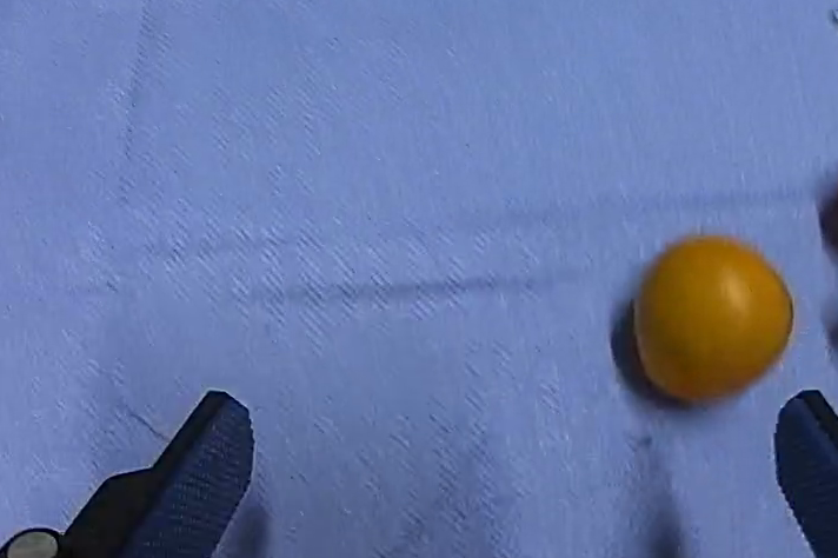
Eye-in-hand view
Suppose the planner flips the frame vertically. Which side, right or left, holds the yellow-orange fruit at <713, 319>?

right

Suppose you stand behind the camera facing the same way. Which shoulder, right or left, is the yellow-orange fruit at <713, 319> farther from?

left

